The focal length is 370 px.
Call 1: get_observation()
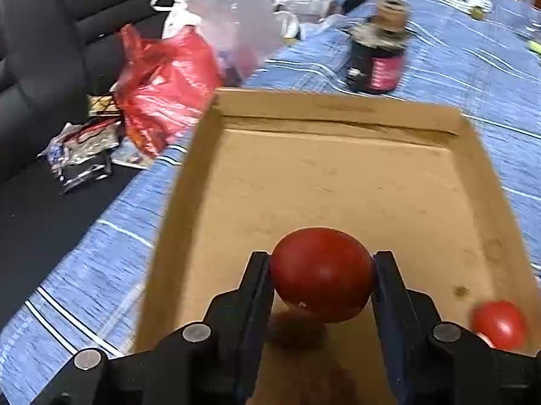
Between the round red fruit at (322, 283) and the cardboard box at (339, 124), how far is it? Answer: 8.1 in
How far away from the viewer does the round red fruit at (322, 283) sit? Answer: 4.0 in
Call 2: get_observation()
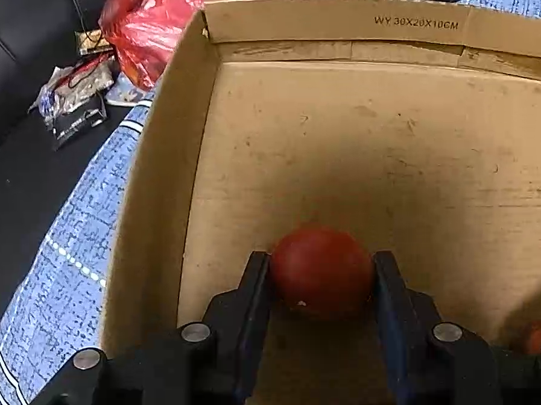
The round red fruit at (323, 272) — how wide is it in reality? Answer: 1.2 in
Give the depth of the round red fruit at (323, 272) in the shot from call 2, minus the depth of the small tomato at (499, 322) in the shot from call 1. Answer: -2.9 in
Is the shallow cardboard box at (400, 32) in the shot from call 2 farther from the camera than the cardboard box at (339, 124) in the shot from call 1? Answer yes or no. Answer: no
